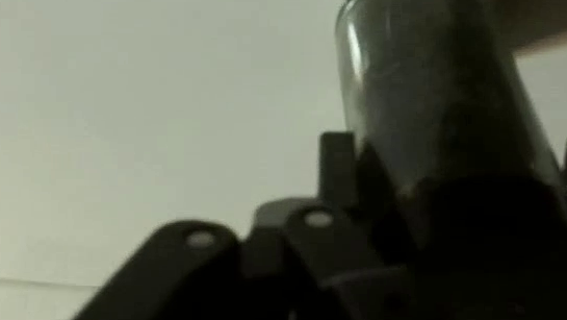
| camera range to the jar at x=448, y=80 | 158mm |
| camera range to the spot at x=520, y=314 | 142mm |
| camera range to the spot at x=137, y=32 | 207mm |
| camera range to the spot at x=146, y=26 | 205mm |
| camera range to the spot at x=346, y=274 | 106mm |
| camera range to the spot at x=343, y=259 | 118mm |
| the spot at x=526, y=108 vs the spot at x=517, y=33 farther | the spot at x=517, y=33 |
